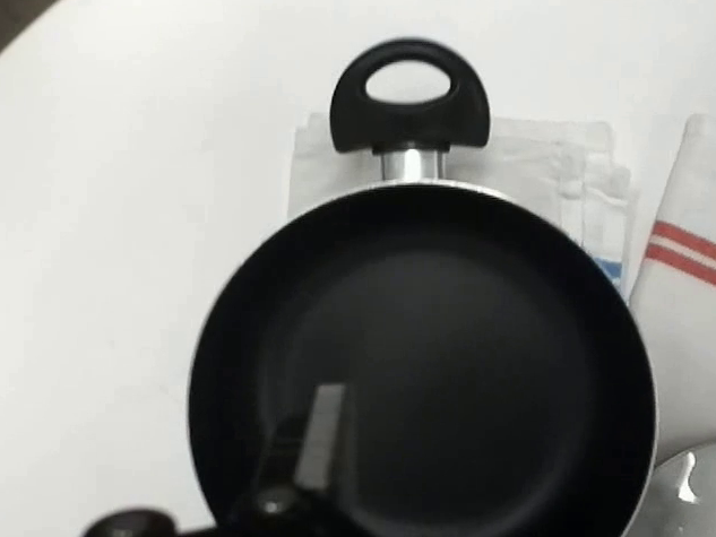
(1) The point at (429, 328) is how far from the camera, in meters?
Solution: 0.503 meters
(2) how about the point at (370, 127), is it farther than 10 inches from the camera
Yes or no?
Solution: yes
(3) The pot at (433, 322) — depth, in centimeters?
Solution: 50.2 centimeters
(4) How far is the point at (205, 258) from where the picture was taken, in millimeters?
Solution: 561 millimeters
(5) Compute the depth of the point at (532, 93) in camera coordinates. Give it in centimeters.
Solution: 53.5 centimeters
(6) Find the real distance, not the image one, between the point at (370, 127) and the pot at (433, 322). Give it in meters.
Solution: 0.128 meters
